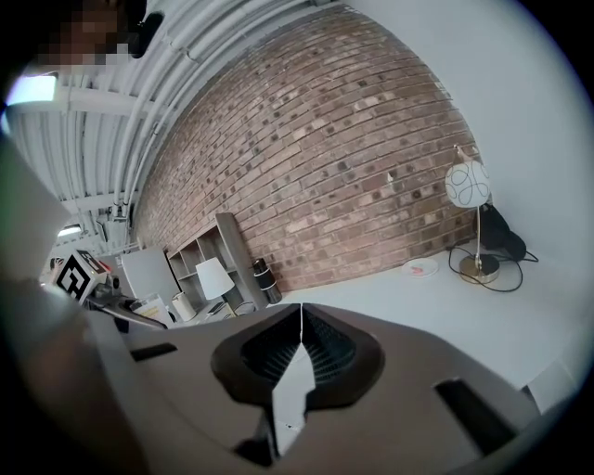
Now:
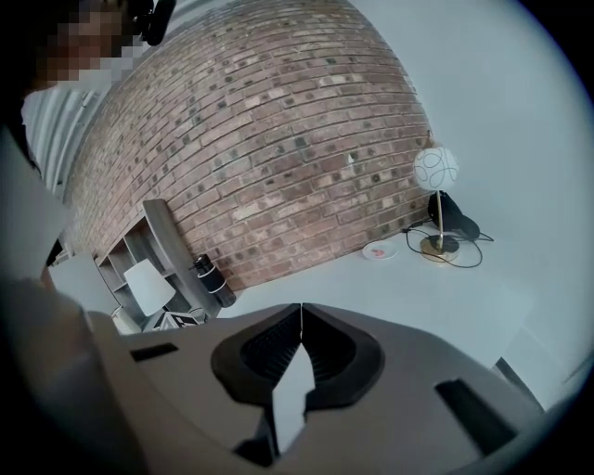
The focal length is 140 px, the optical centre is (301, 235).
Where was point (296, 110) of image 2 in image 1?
[337, 137]
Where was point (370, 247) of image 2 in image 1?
[411, 264]
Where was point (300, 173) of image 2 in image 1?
[342, 194]
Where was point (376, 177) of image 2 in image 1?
[417, 193]
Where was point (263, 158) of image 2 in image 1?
[311, 182]
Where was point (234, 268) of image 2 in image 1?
[284, 272]
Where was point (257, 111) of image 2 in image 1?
[304, 142]
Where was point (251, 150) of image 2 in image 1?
[301, 176]
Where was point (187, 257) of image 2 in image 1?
[247, 259]
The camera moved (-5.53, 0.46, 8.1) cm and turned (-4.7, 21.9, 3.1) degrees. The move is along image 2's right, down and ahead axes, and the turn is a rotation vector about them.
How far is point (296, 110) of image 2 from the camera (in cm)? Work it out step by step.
Same point in image 1: (337, 137)
Lens distortion: too large to triangulate
Depth ~ 44.4 cm
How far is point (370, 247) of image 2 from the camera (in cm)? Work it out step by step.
Same point in image 1: (411, 264)
Lens distortion: too large to triangulate
Depth ~ 59.5 cm
